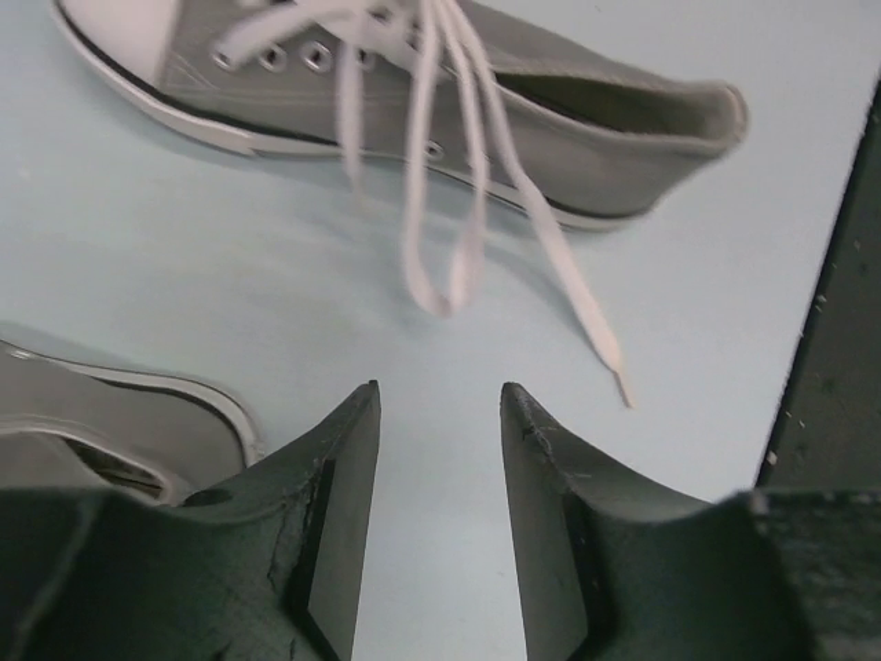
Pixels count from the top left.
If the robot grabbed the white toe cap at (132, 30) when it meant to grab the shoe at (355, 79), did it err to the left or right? left
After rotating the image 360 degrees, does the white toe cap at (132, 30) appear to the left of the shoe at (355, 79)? yes
